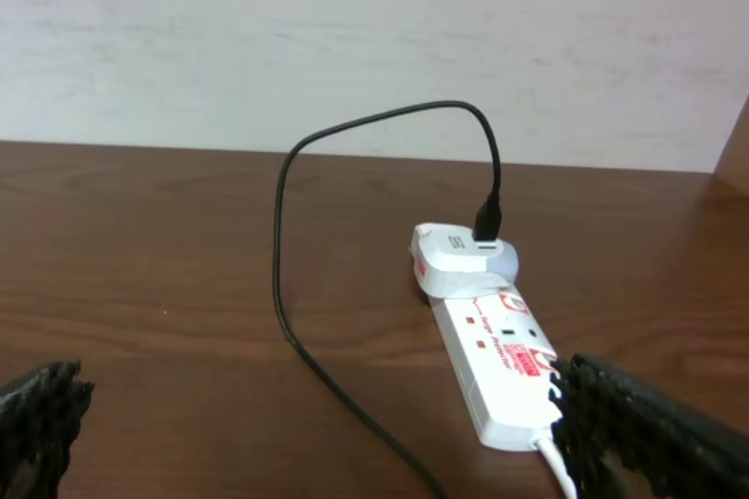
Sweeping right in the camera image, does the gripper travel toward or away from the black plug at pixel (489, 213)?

toward

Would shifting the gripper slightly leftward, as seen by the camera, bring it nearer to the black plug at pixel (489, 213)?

no

